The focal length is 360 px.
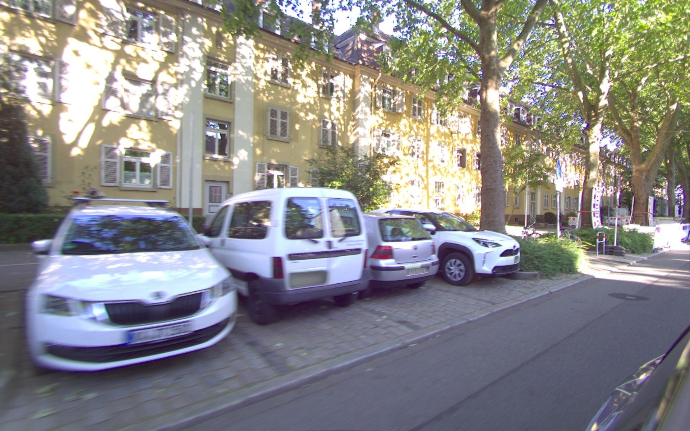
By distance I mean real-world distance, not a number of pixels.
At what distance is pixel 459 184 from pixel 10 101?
27489 millimetres

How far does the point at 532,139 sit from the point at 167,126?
36327mm

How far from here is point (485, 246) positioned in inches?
278

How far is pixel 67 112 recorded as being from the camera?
44.2 feet

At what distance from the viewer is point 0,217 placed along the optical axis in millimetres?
9640

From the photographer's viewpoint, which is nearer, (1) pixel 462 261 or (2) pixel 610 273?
(1) pixel 462 261

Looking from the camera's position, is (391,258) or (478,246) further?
(478,246)

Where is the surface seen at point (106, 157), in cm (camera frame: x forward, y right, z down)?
(1424, -932, -206)

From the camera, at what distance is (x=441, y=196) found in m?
28.5

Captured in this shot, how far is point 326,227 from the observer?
487 centimetres

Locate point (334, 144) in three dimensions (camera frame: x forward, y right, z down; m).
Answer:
(21.75, -0.37, -3.92)

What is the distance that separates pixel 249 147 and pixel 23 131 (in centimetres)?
854

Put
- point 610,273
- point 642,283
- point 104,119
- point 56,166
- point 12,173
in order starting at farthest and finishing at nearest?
point 104,119 > point 56,166 > point 12,173 > point 610,273 > point 642,283

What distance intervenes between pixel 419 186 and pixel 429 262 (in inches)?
820

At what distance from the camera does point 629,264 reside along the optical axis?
1125 centimetres

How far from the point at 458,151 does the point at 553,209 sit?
2107cm

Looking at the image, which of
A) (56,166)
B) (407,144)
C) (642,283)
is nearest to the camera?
(642,283)

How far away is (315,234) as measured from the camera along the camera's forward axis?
4.68 m

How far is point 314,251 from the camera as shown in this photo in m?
4.62

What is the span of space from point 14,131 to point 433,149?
23855mm

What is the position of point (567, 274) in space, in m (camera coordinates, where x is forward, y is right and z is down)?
(8.69, 5.54, 1.49)

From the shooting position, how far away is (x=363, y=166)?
64.6 ft

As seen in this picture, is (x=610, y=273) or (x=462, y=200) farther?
(x=462, y=200)
